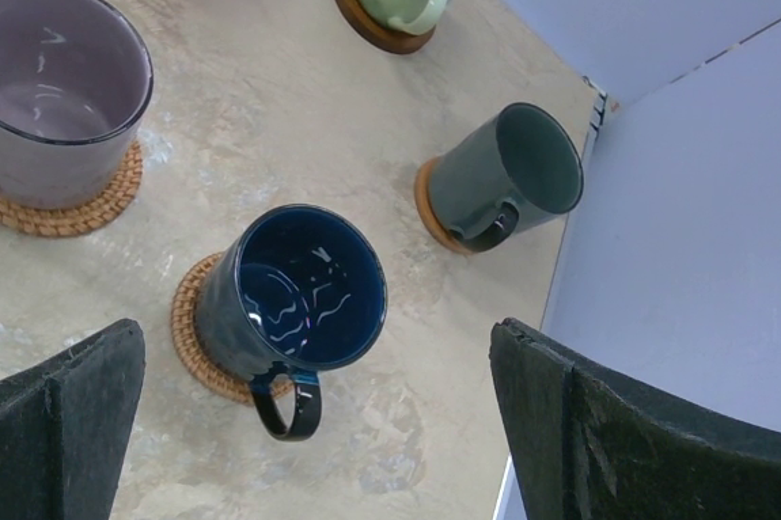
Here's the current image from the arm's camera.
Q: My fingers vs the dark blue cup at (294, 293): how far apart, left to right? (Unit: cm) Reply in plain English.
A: The left-right offset of the dark blue cup at (294, 293) with respect to the end effector is 1.7 cm to the left.
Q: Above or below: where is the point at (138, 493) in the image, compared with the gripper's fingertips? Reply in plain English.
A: The point at (138, 493) appears below the gripper's fingertips in the image.
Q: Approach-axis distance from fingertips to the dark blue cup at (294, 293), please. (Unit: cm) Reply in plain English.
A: In the gripper's forward direction, the gap from the tips to the dark blue cup at (294, 293) measures 14.4 cm.
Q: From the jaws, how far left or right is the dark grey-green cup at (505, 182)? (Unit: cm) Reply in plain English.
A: The left/right displacement of the dark grey-green cup at (505, 182) relative to the tool tip is 12.8 cm to the right.
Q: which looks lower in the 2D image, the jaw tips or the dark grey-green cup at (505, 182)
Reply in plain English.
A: The jaw tips are lower in the 2D image.
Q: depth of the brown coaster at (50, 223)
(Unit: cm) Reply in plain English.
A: The distance between the lens and the brown coaster at (50, 223) is 33.3 cm.
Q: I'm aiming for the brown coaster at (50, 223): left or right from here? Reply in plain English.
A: Relative to the end effector, the brown coaster at (50, 223) falls on the left.
